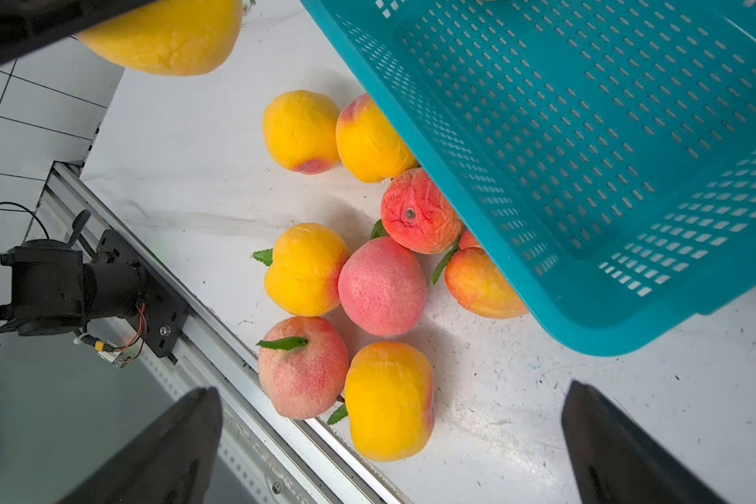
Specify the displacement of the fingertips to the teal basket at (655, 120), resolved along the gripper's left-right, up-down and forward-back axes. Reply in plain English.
8.0 inches to the right, 0.6 inches up and 8.5 inches forward in the gripper frame.
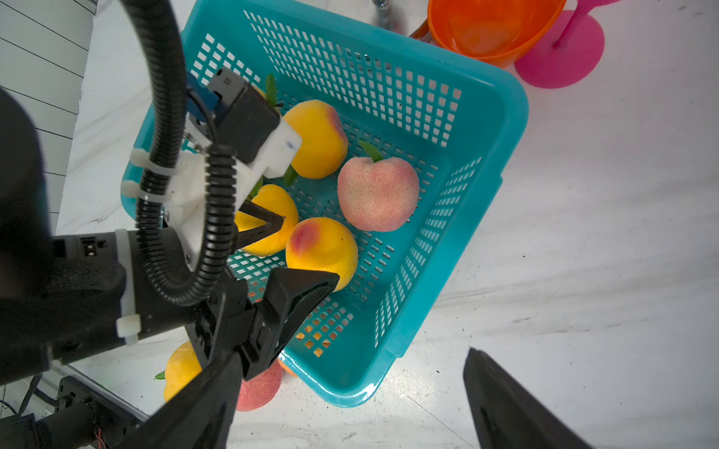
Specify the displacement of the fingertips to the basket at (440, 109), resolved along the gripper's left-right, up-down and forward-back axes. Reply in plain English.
3.0 inches to the right, 2.9 inches up and 7.0 inches forward in the gripper frame.
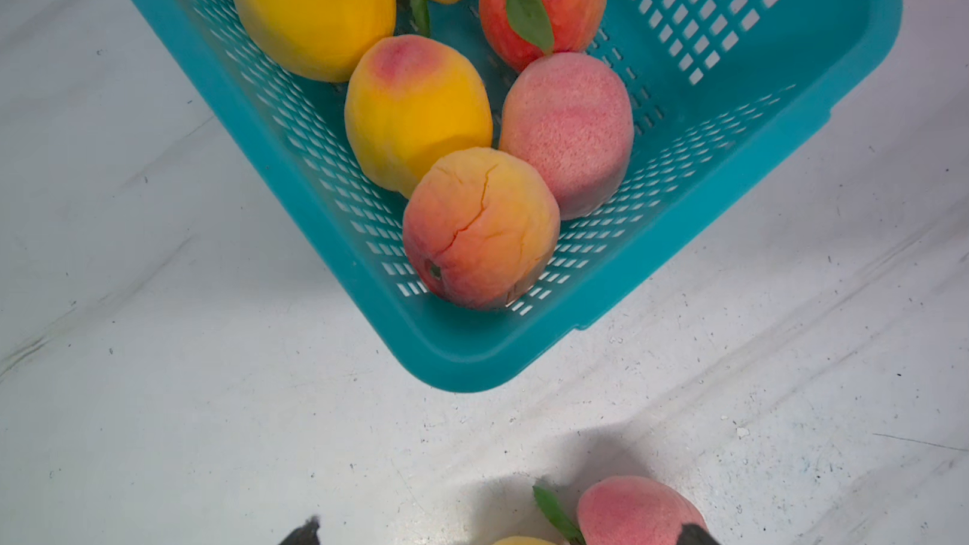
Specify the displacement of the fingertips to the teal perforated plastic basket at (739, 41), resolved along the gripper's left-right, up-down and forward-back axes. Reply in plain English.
5.6 inches to the right, 4.5 inches up and 8.0 inches forward in the gripper frame.
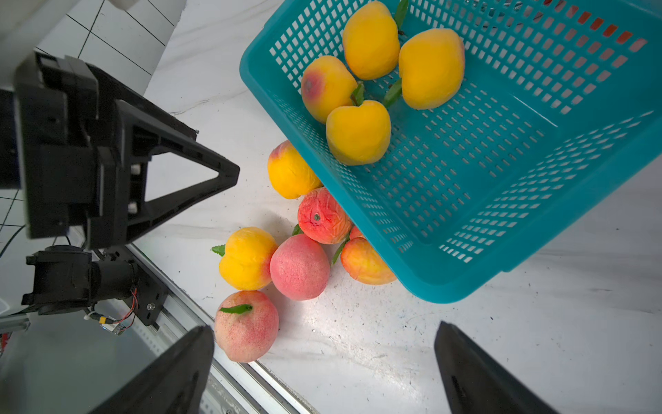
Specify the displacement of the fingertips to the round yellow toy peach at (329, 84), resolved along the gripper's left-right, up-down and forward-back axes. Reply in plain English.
0.2 inches to the right, 3.4 inches up and 10.3 inches forward in the gripper frame.
